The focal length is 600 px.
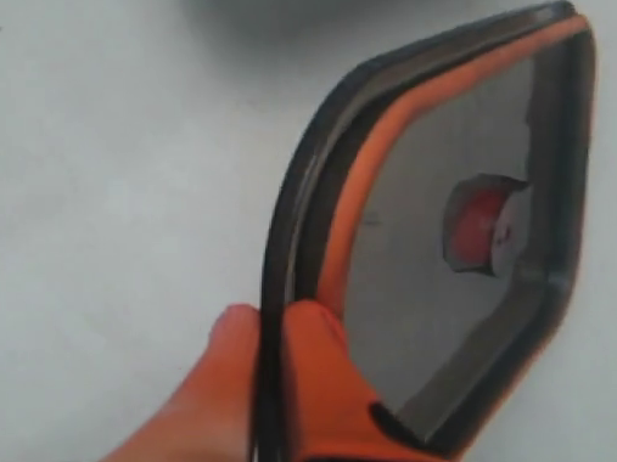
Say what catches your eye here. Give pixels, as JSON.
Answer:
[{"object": "lid", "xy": [437, 226]}]

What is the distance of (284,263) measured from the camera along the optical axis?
0.363ft

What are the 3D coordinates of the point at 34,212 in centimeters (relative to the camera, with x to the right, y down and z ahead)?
(-12.3, -0.8, 26.4)

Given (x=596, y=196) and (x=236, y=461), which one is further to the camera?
(x=596, y=196)

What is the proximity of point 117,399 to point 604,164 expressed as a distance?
10.40 inches

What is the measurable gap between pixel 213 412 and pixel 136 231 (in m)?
0.208

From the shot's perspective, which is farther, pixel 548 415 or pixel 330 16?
pixel 548 415

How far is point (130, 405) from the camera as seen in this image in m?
0.303

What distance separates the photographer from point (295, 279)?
0.115m

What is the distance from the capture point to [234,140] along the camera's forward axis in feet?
0.878

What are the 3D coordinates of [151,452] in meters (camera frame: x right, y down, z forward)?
(-0.018, 0.025, 0.069)

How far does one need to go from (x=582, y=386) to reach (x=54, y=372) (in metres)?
0.274

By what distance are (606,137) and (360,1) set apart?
13.6 cm

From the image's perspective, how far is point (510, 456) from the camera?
34.8 cm

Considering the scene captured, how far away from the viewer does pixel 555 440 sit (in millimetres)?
349

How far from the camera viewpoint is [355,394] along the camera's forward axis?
3.37 inches

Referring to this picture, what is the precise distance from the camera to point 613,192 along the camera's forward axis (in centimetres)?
30.4
